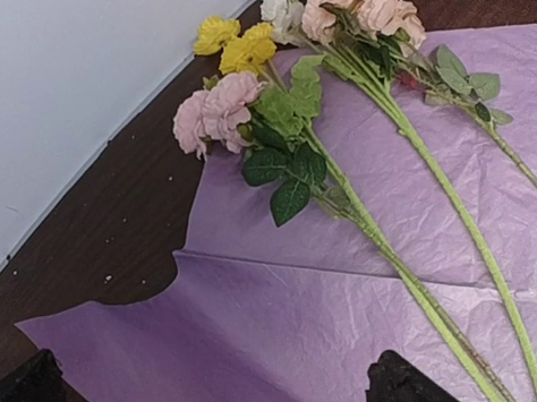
Input: What lateral direction in this image must the pink bloom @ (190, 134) travel to become aligned with the gripper?
Output: right
Input: Would the gripper's fingertips need to travel more than 0.2 metres in a straight line to reach the yellow flower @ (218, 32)? Reply YES or NO.
Output: YES
Input: which way does the pink bloom move in the image to get to the yellow flower, up or down?
Output: up
